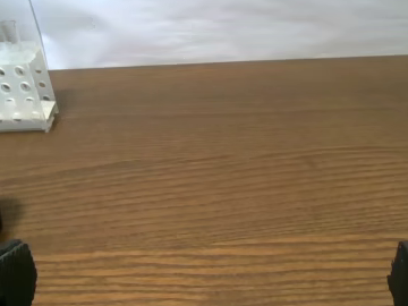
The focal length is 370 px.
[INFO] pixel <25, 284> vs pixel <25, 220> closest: Pixel <25, 284>.
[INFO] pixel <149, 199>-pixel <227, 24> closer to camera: Pixel <149, 199>.
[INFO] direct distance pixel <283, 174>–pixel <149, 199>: 136 mm.
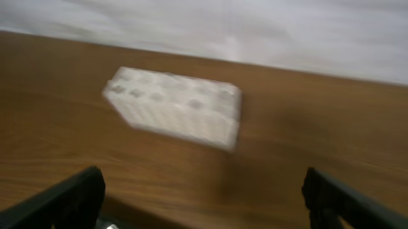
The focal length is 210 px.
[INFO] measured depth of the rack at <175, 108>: 267 mm.
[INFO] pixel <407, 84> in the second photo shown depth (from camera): 344 mm.
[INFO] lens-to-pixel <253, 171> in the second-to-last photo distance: 383 mm.
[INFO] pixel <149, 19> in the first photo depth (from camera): 567 mm.
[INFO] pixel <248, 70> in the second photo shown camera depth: 405 mm.
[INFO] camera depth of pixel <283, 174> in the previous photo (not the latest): 376 mm.
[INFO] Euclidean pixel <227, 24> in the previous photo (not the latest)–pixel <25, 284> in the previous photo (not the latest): 541 mm.
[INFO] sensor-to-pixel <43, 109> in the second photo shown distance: 412 mm.
